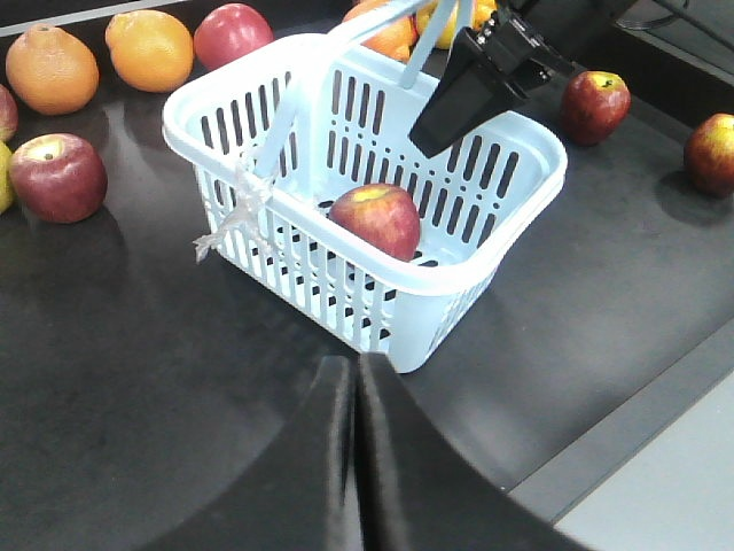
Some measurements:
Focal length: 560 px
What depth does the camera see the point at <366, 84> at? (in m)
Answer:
0.498 m
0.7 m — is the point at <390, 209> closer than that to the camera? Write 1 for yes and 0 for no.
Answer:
1
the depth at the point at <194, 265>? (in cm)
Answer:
50.5 cm
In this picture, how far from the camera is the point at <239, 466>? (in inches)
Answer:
15.2 in
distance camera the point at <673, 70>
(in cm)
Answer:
69.5 cm
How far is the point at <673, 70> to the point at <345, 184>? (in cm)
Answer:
45.6 cm
